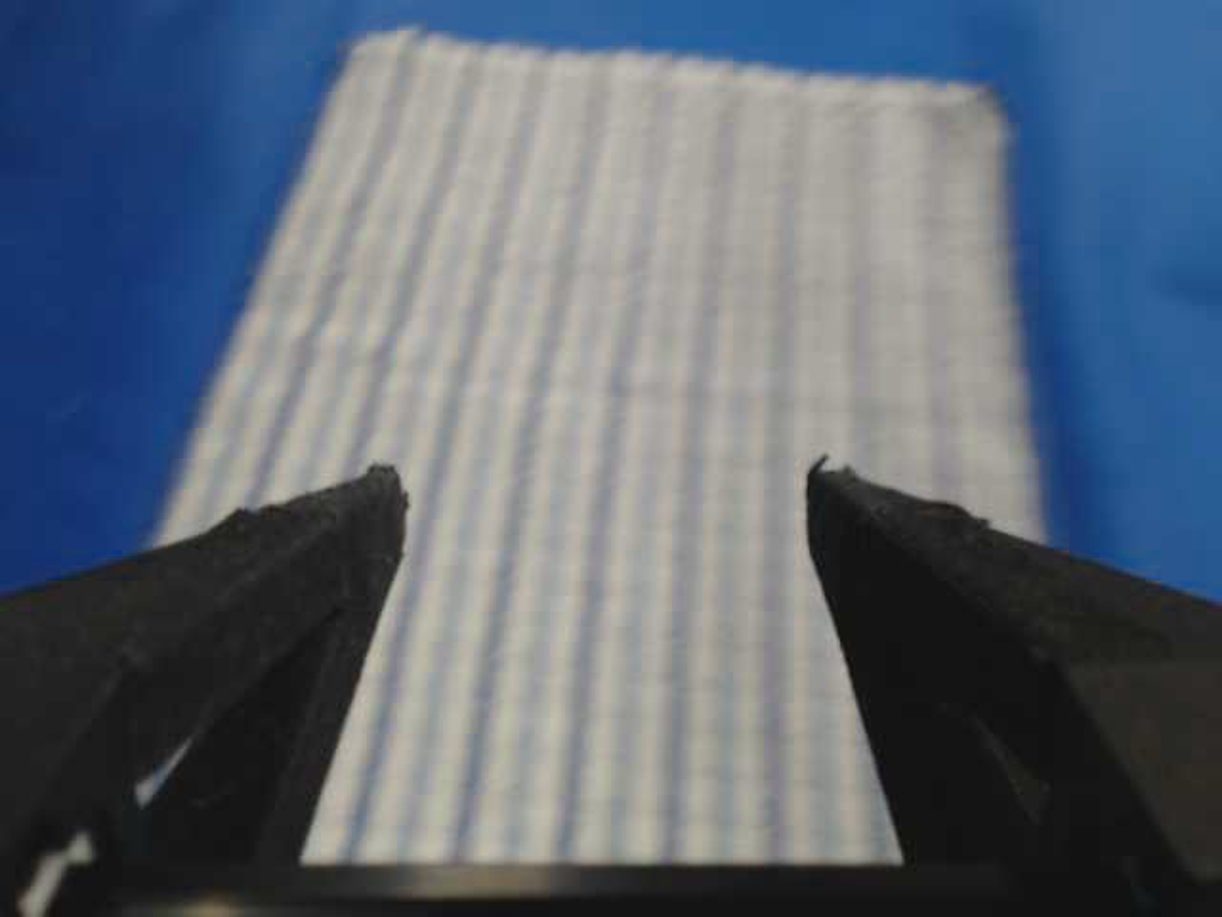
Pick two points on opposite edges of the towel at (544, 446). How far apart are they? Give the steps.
True span ≈ 25.8 cm
Edge pixels: (189, 446), (1030, 446)
Span in pixels = 1030 - 189 = 841 px
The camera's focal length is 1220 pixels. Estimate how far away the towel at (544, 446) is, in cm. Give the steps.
Distance from the camera = focal length * true span / span in pixels = 1220 * 25.8 / 841 = 37.4 cm
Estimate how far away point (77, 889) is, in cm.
8.5
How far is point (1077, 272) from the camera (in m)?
0.419
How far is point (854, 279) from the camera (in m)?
0.420
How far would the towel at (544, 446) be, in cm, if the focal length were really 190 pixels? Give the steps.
Distance from the camera = focal length * true span / span in pixels = 190 * 25.8 / 841 = 5.8 cm
